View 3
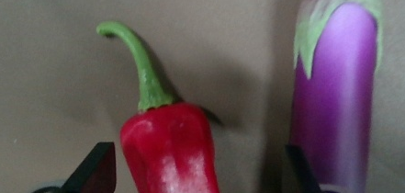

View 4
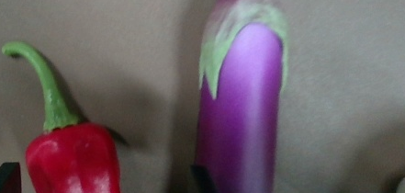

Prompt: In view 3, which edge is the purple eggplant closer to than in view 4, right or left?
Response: right

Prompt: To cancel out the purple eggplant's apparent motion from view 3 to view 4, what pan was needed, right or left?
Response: left

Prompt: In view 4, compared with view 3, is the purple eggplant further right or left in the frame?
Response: left

